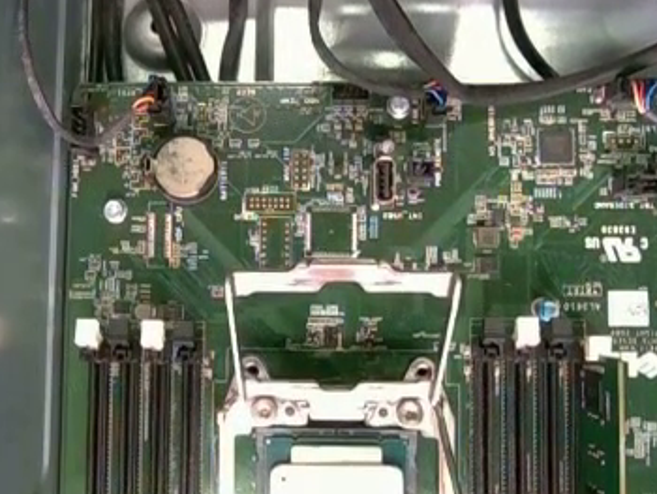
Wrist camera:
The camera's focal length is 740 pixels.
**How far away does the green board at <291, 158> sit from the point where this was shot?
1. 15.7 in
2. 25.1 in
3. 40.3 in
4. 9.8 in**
4.

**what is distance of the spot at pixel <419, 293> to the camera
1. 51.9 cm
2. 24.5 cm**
2.

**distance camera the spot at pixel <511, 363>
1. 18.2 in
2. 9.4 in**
2.

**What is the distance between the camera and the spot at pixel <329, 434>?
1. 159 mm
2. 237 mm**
2.

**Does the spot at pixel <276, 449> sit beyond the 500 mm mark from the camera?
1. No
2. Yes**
1.

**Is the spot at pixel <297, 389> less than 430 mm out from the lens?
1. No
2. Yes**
2.

